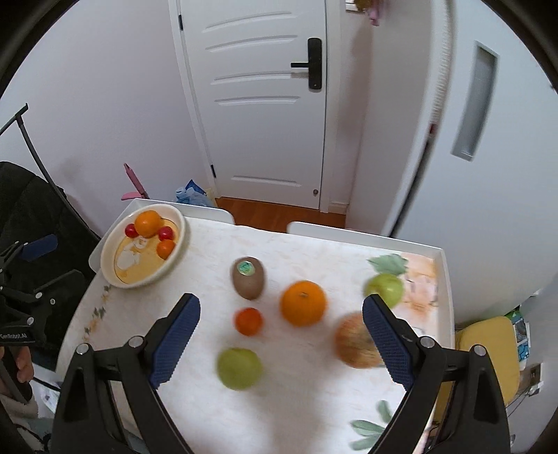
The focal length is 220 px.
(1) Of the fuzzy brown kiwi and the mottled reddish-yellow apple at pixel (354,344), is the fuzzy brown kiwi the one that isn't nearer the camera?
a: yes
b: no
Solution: a: yes
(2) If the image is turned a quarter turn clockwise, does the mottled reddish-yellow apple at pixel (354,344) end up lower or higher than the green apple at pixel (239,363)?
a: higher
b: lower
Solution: b: lower
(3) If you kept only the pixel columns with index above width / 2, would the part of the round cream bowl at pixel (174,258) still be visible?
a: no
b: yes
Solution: a: no
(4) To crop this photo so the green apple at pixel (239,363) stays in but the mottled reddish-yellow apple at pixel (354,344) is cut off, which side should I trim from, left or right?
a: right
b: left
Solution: a: right
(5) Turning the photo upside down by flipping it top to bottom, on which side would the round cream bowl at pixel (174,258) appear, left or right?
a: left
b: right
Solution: a: left
